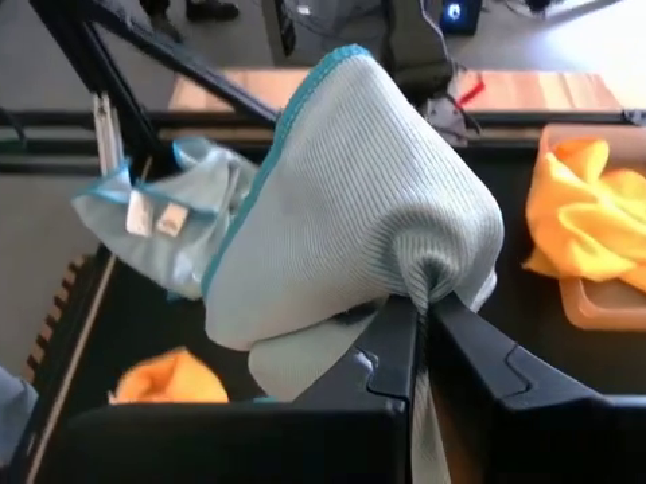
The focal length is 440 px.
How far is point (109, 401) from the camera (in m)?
0.431
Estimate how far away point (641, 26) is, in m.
2.319
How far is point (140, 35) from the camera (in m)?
0.465
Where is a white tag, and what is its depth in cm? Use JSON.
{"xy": [139, 213], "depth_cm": 51.8}
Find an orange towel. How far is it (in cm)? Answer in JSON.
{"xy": [614, 229], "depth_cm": 47.1}
